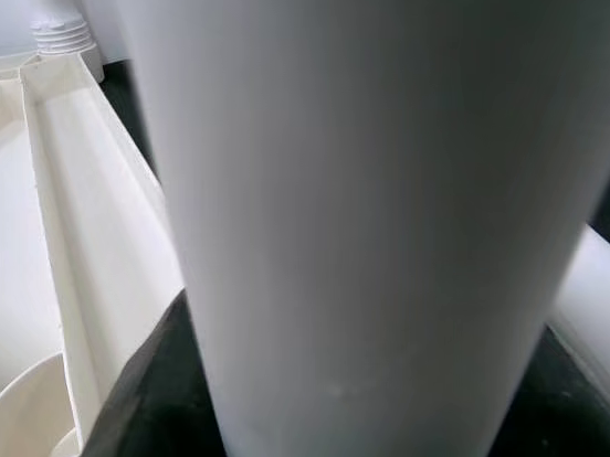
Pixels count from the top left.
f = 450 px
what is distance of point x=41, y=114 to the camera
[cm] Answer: 38.7 cm
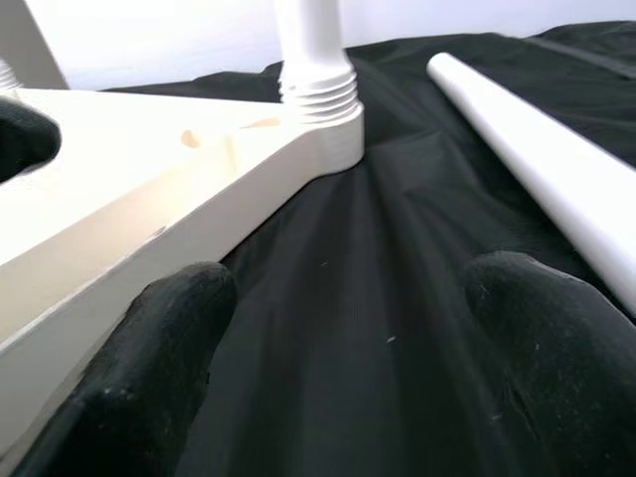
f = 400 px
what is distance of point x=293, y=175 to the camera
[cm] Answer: 26.4 cm
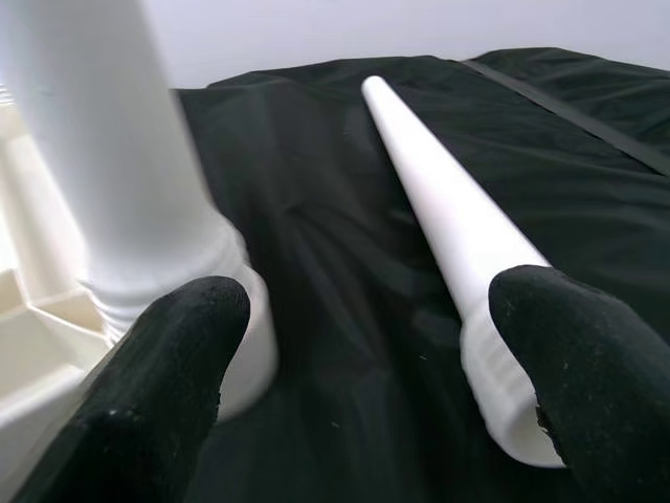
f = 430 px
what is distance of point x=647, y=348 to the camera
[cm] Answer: 6.3 cm
